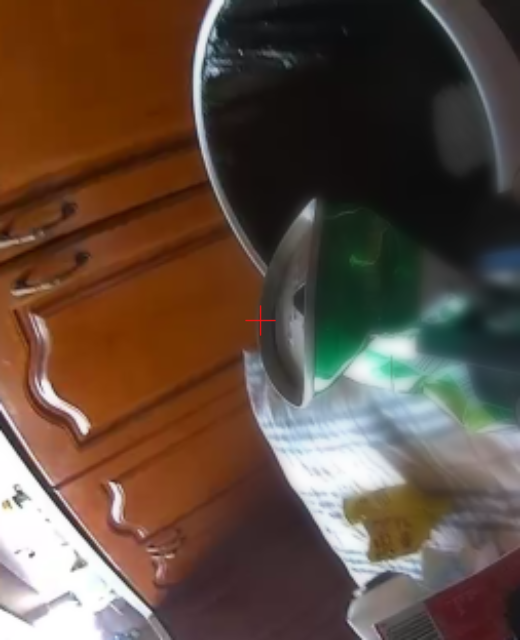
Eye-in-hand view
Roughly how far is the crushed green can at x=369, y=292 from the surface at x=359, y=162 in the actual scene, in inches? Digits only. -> 9
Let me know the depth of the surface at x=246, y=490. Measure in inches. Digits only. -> 51
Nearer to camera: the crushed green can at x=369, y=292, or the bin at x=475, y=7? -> crushed green can
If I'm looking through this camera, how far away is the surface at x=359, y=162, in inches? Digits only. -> 12
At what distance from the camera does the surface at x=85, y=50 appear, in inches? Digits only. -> 19
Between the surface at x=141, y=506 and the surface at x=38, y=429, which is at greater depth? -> surface at x=141, y=506
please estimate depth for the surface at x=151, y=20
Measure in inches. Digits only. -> 20
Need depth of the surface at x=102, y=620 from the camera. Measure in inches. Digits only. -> 67
